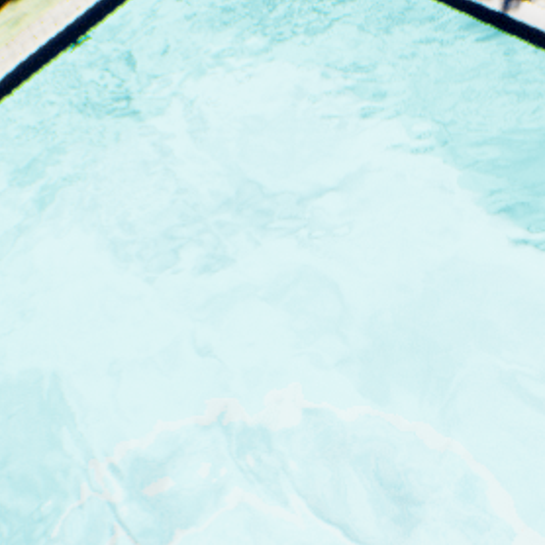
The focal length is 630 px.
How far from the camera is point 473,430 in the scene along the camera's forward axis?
7517mm

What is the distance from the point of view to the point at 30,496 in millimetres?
9957

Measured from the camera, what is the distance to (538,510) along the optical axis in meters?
6.29

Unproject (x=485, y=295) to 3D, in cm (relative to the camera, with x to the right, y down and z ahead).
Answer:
(314, 31, 897)

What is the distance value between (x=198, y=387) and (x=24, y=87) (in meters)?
12.7

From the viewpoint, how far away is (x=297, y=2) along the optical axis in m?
20.0

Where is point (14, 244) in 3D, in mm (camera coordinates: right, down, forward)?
(-6011, -463, 17453)

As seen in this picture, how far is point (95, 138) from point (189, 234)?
7.82 m

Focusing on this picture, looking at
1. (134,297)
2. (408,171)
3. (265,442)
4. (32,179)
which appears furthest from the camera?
(32,179)

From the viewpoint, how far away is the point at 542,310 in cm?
816

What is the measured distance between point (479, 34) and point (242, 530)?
27.4 feet

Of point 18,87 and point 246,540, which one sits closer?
point 246,540

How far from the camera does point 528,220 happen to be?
31.1 ft

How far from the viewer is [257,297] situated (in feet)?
40.4

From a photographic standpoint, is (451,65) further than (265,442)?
Yes

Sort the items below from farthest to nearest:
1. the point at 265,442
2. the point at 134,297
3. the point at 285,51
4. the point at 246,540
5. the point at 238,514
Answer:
the point at 285,51, the point at 134,297, the point at 265,442, the point at 238,514, the point at 246,540

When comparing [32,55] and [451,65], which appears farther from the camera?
[32,55]

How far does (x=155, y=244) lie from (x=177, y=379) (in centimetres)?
493

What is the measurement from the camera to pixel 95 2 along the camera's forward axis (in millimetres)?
20338

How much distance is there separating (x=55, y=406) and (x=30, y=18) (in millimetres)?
14921

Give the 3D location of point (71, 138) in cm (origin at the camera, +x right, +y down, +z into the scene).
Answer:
(-567, -372, 2171)

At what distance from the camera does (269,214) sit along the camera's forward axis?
14.1 meters

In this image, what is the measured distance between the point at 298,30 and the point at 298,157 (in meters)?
6.66
